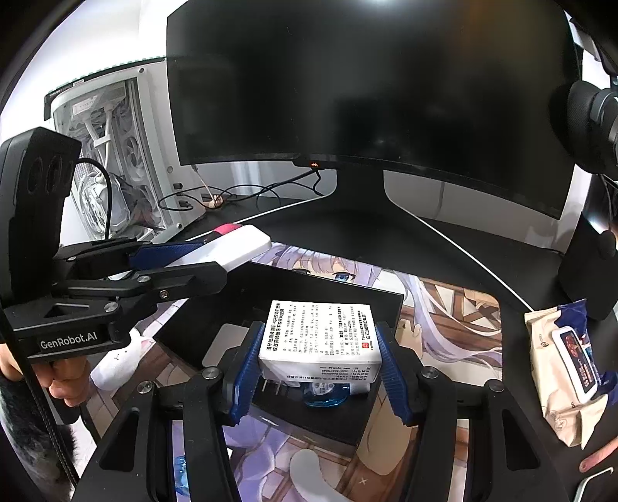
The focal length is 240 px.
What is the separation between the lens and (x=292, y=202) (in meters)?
0.522

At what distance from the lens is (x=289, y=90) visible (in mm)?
220

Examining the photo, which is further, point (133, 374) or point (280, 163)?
point (280, 163)

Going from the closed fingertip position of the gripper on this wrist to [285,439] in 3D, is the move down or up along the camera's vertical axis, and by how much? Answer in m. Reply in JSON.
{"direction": "down", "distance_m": 0.102}

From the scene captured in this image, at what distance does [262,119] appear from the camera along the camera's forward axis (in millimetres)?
259

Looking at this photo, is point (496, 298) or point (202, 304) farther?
point (496, 298)

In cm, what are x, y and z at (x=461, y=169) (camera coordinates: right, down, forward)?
(14.4, -10.1, 19.4)

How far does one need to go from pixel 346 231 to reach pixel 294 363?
321 mm

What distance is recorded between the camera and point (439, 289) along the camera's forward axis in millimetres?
270

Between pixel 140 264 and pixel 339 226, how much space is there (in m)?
0.328

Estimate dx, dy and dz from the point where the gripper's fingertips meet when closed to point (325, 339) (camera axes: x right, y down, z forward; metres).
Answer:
(0.002, -0.004, -0.025)

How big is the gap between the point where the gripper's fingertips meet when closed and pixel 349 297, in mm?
73

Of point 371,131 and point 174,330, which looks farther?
point 371,131

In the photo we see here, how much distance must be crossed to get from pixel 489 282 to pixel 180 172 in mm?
587

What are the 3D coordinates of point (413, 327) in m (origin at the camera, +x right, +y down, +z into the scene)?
(0.099, 0.062, 0.231)

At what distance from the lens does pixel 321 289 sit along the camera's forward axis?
8.03 inches

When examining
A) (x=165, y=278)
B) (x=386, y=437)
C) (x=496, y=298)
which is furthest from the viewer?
(x=496, y=298)

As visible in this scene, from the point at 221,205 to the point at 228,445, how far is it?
528 millimetres

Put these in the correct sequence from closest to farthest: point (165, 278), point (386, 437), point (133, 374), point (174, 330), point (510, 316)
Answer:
point (165, 278), point (386, 437), point (174, 330), point (133, 374), point (510, 316)

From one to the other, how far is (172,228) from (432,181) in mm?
534

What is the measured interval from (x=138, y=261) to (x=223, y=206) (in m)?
0.462

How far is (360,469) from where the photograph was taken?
0.130 meters

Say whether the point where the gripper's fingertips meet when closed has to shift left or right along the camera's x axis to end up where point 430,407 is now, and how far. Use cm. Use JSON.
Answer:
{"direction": "right", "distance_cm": 3.3}

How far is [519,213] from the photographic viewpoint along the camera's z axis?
1.082ft

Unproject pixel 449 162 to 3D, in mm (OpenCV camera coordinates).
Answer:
(132, -107, 197)

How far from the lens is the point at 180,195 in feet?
1.412

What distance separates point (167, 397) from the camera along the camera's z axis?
0.063 metres
